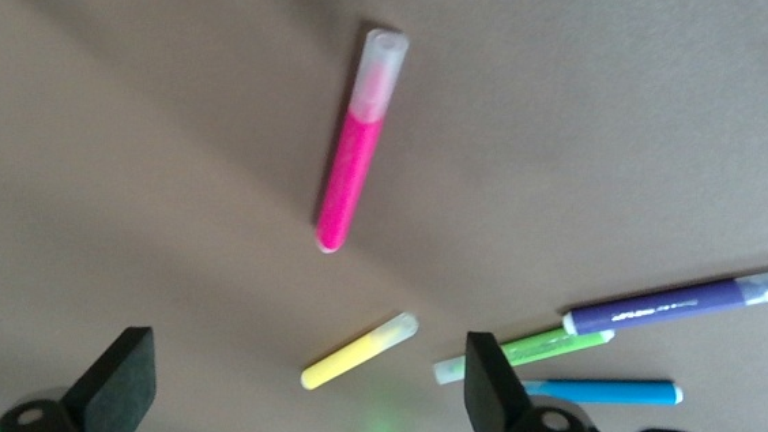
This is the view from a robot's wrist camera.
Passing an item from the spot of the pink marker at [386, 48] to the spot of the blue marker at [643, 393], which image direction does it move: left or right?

Right

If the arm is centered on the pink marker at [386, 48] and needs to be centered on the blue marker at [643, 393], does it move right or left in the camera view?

Right

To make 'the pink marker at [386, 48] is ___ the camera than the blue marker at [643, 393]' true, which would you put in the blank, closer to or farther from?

Closer to

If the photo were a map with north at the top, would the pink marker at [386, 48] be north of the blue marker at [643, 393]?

Yes

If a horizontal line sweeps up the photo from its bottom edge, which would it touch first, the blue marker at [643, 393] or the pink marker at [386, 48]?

The blue marker

